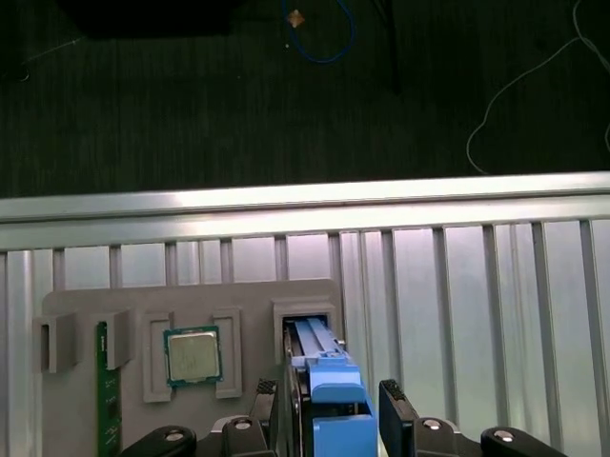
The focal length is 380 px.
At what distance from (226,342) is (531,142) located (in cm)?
121.9

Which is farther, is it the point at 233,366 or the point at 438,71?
the point at 438,71

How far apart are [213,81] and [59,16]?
0.475m

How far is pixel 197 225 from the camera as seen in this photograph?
0.273m

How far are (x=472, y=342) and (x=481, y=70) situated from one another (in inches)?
44.70

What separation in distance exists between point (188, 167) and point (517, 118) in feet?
3.285

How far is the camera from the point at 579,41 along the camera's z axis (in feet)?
3.901

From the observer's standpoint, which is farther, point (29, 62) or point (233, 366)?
point (29, 62)

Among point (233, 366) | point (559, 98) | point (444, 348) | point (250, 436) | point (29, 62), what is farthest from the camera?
point (559, 98)

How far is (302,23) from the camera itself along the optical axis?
3.682 feet

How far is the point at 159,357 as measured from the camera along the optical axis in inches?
9.82

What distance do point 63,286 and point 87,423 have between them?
0.095 meters

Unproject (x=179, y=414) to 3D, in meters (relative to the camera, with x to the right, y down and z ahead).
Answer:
(-0.086, 0.124, 0.255)

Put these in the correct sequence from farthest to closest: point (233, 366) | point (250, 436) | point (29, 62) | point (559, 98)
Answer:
1. point (559, 98)
2. point (29, 62)
3. point (233, 366)
4. point (250, 436)

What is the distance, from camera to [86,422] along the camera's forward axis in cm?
25.2

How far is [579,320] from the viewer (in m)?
0.286

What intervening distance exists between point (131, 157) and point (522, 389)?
3.490 ft

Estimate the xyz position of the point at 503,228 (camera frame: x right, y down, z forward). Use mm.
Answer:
(152, -4, 288)

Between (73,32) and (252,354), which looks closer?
(252,354)

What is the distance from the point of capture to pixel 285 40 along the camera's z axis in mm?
1114

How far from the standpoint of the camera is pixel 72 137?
1.049 meters

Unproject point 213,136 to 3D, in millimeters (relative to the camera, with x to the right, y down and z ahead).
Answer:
(-260, -274, 1073)

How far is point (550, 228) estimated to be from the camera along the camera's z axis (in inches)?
11.39
